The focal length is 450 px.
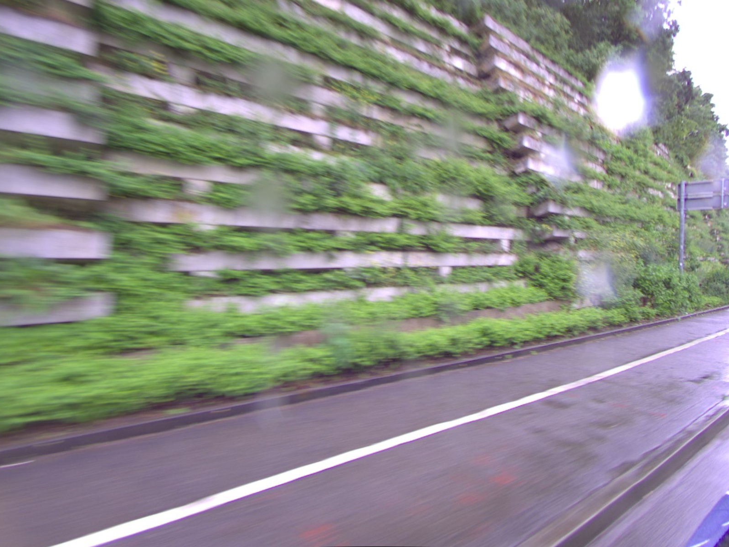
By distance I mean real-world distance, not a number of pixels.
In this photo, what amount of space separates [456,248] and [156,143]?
18.5ft

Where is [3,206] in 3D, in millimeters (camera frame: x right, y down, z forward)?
(-3271, -586, 4196)

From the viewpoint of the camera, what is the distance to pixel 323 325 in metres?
6.25

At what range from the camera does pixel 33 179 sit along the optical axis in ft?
14.5

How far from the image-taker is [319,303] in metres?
6.38

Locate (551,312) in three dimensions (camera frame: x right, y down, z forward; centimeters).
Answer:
(387, 78, 924)

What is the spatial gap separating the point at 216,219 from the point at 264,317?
1483 mm

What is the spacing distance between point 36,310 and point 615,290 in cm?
1166

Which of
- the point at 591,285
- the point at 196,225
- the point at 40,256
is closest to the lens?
the point at 40,256

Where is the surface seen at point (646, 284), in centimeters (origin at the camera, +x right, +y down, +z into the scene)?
(815, 30, 1283)

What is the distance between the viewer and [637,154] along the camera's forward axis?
17428 millimetres

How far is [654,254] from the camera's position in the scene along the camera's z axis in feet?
48.7

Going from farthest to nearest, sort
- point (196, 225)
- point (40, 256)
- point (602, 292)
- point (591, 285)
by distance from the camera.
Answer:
1. point (602, 292)
2. point (591, 285)
3. point (196, 225)
4. point (40, 256)

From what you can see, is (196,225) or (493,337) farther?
(493,337)

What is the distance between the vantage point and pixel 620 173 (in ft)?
53.9

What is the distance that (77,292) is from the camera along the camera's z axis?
4321mm

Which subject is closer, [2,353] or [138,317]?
[2,353]

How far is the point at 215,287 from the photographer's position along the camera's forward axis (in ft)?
19.7

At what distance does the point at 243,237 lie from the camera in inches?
250

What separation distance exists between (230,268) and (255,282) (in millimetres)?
373

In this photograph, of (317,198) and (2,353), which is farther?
(317,198)

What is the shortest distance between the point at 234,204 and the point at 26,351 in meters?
2.90

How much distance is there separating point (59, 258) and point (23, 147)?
105cm
